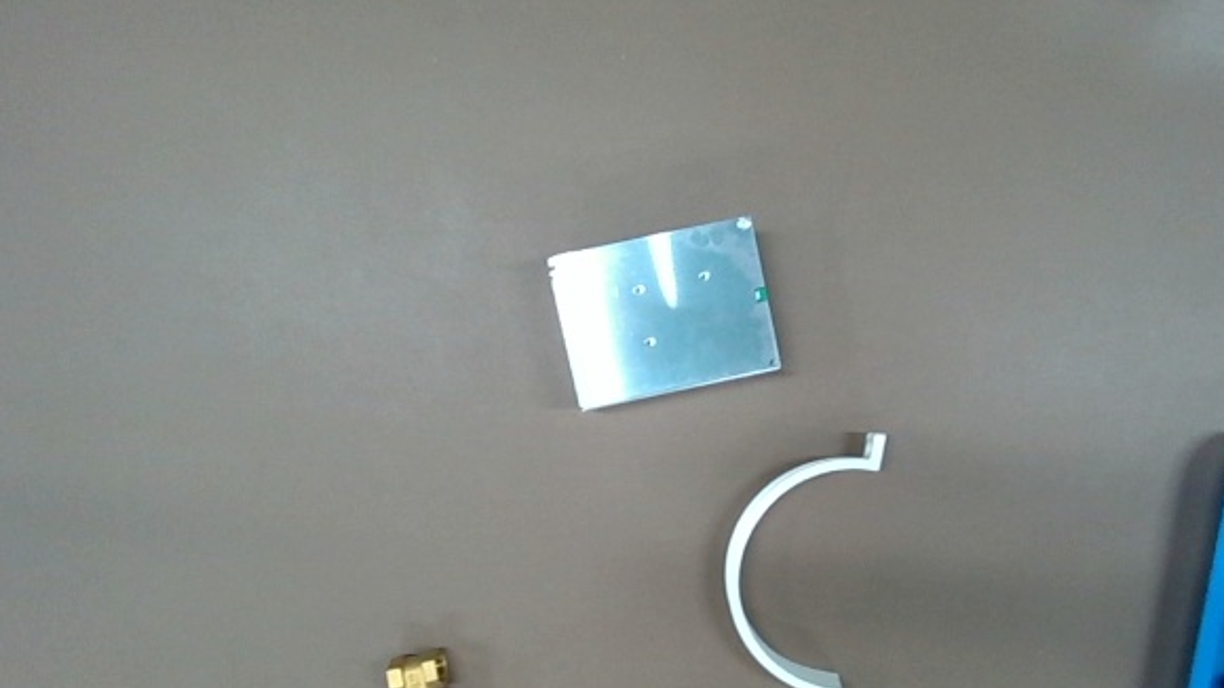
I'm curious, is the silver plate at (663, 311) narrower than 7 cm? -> no
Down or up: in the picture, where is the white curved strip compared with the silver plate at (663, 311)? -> down
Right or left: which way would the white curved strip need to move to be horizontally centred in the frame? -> left
